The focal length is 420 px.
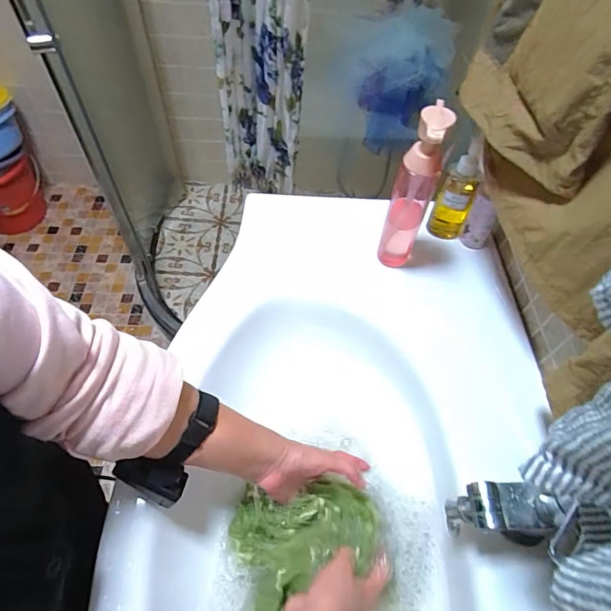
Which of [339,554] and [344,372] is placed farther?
[344,372]

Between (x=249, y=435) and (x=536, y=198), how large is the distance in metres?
0.397

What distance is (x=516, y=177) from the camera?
0.459m

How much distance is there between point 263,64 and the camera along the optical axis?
23.66 inches

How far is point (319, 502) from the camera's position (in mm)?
506

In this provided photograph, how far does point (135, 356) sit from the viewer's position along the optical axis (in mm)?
357

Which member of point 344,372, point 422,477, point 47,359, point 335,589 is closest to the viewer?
point 47,359

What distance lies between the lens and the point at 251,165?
2.444ft

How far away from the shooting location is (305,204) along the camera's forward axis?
0.725 metres

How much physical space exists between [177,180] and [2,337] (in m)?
1.958

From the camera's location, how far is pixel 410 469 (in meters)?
0.563

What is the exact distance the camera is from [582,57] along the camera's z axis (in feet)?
1.167

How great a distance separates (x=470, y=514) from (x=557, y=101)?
0.388m

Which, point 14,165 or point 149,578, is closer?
point 149,578

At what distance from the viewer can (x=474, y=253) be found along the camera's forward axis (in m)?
0.685

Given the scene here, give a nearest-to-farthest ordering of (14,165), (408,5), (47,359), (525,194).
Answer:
(47,359) → (525,194) → (408,5) → (14,165)

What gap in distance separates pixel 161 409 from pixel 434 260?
1.595 feet

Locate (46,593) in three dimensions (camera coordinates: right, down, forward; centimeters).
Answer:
(-19.1, 21.2, 30.8)

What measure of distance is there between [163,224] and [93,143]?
0.807 m

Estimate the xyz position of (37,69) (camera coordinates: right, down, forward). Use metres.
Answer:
(-1.132, -1.000, 1.771)

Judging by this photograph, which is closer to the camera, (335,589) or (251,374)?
(335,589)

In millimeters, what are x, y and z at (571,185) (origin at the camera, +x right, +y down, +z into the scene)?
(257, -116, 404)

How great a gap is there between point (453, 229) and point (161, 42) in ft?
4.939
